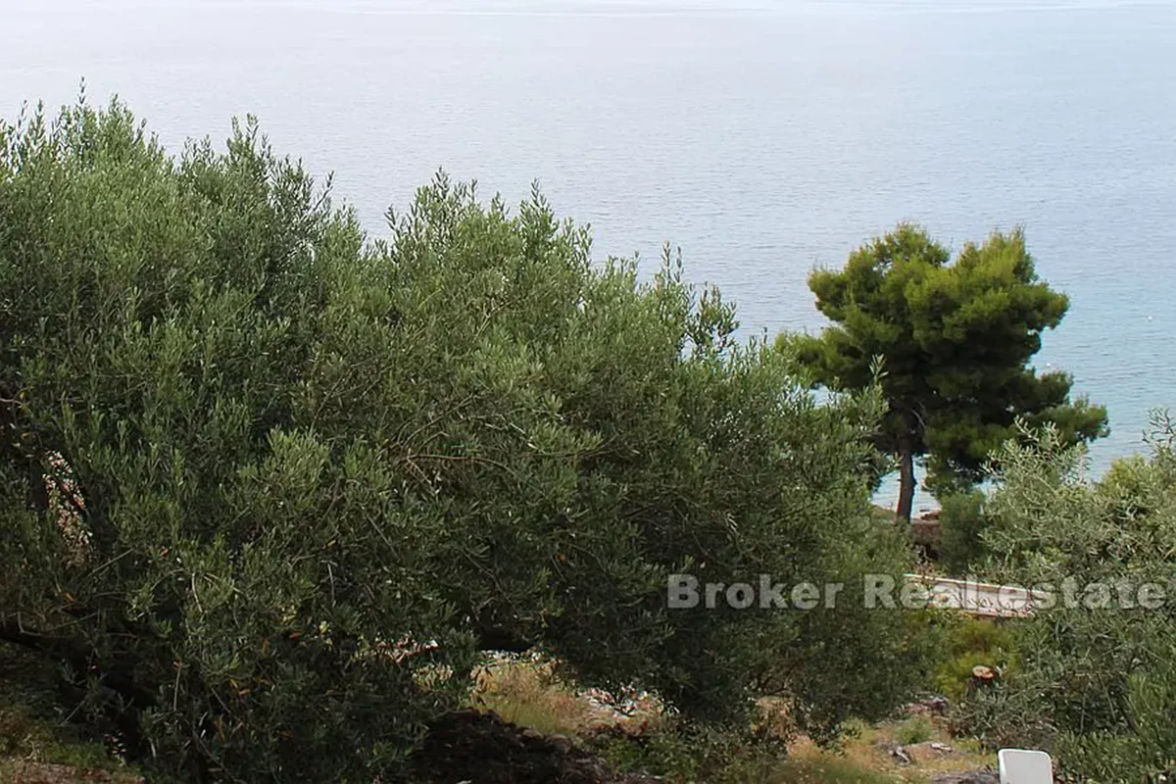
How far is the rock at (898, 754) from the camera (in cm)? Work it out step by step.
Endpoints: (892, 744), (907, 764)
Real span ≈ 23.6 cm
Apparent span = sqrt((907 - 892)^2 + (764 - 744)^2) = 25 px
Focal length ≈ 1480 px
Distance = focal length * real span / apparent span = 1480 * 23.6 / 25 = 1397.1 cm
